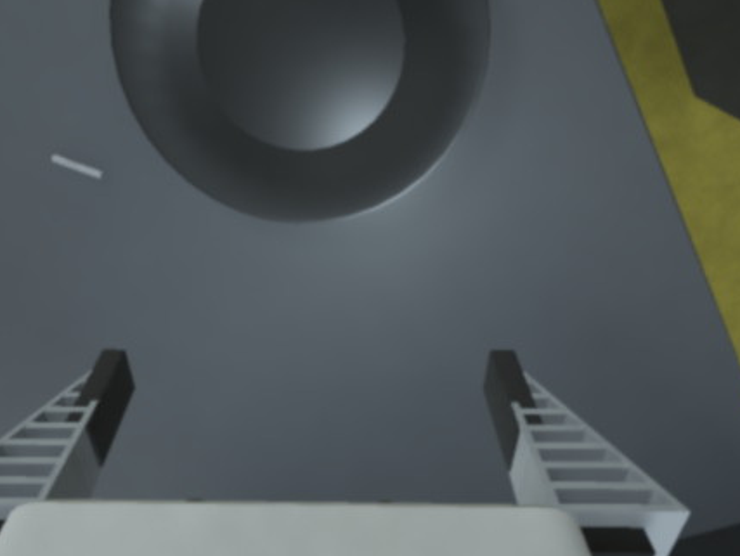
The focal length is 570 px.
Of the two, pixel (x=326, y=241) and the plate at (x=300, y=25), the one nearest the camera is the plate at (x=300, y=25).
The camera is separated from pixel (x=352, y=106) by 39.5cm.
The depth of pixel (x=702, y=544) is 63.6cm.
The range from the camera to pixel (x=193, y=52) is 37.3cm.
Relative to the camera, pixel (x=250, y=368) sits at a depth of 53.0cm.
